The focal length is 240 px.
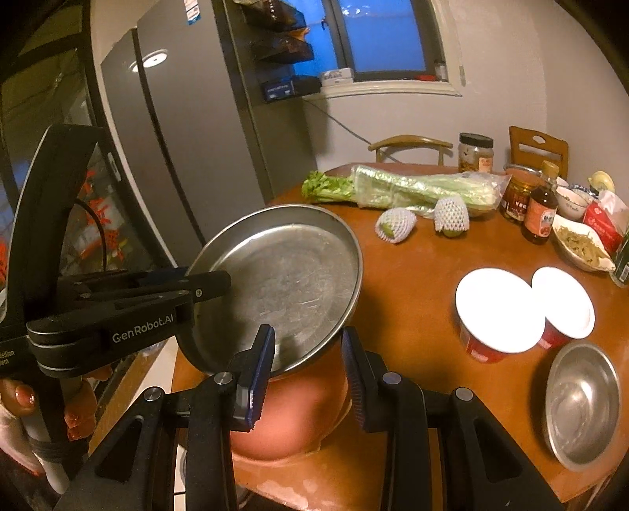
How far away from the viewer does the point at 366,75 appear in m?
1.026

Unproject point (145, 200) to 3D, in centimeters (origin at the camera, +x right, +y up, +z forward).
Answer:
(-101.0, 41.9, 119.6)

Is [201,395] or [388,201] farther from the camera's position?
[388,201]

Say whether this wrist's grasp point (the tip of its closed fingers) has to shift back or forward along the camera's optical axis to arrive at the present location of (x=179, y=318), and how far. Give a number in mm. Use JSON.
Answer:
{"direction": "back", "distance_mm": 35}

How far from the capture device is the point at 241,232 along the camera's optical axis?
0.199 metres

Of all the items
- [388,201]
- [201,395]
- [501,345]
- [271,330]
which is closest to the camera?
[201,395]

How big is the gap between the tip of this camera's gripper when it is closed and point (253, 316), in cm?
5.4

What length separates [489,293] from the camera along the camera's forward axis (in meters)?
0.213

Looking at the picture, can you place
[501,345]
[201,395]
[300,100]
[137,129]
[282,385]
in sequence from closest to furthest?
[201,395] < [501,345] < [282,385] < [137,129] < [300,100]

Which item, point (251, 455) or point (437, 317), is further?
point (437, 317)

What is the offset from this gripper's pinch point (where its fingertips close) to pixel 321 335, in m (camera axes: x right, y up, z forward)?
(0.006, -0.003, 0.010)

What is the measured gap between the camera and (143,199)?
1196mm

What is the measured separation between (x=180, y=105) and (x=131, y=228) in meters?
0.992

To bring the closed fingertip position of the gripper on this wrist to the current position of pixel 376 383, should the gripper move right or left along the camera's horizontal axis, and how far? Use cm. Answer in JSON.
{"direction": "right", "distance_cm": 2.2}

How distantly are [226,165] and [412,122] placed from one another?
1.015 m

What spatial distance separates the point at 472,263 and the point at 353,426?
0.923 ft

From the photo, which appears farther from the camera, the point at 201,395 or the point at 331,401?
the point at 331,401

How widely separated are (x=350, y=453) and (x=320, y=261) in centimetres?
16.7

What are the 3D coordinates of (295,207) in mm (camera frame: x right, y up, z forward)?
(-12, 49, 189)

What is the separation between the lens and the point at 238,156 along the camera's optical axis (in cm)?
83.4

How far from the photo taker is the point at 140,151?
0.943 meters

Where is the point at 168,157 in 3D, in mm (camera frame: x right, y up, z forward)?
(-680, 536, 932)

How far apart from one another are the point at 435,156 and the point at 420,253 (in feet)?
3.796

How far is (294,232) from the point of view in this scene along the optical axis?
0.194 meters

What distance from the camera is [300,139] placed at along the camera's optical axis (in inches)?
47.23

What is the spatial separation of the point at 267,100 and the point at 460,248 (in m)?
0.927

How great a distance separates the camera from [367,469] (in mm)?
148
